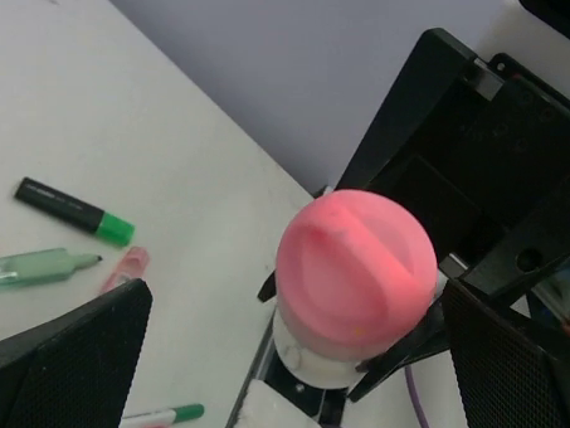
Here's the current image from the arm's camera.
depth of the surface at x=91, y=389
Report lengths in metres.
0.11 m
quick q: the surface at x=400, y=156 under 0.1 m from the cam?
No
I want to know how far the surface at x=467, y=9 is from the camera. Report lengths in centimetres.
62 cm
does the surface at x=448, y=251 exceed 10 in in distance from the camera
No
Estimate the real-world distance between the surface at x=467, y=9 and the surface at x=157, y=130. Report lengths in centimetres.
42 cm
